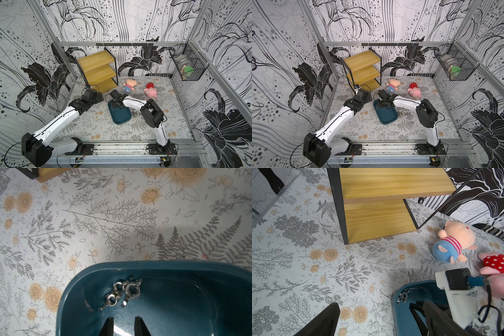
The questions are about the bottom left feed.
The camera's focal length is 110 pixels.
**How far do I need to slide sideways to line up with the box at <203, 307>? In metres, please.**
0.089 m right.

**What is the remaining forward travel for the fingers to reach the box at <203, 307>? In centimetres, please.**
Roughly 2.5 cm.

